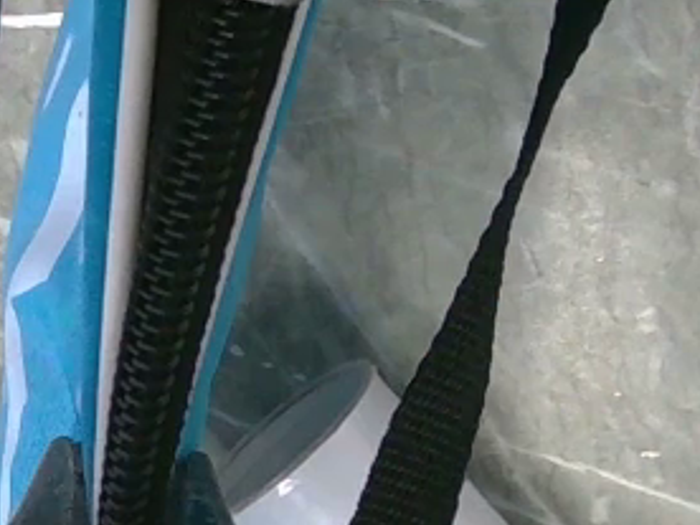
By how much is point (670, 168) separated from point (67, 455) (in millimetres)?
197

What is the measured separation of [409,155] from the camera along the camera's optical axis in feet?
0.97

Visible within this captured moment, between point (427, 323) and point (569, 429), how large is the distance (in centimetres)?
4.9

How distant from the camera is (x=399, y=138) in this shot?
0.30 meters

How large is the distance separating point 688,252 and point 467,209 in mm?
55

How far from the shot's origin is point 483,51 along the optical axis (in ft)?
0.93

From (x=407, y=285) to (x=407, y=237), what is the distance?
0.01 metres

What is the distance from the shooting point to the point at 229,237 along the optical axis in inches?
3.74

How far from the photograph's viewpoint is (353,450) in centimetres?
30.1

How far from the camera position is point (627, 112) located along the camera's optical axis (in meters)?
0.28

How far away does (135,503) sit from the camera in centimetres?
10.3

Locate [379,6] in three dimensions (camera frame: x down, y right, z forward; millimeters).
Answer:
(-64, 6, 286)

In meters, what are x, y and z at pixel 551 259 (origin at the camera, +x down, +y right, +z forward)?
(0.000, 0.052, 0.298)

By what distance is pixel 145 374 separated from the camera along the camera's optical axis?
0.09m

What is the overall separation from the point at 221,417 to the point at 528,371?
9.4 centimetres

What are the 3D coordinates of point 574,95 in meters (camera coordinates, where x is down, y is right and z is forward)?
(-0.041, 0.054, 0.283)

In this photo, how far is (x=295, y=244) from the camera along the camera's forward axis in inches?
12.31
